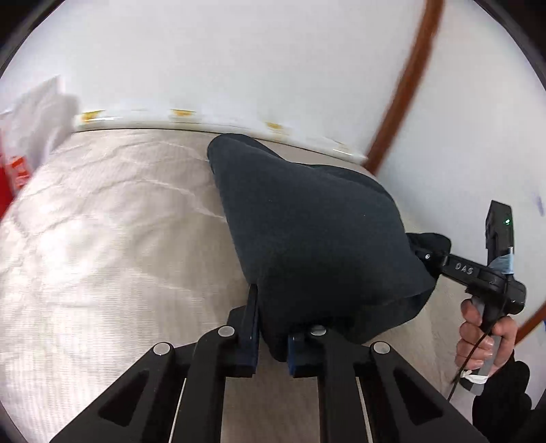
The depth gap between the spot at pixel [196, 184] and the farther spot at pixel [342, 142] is 15.1 in.
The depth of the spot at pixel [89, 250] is 6.0 in.
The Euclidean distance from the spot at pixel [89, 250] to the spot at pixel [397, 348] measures 13.6 in.
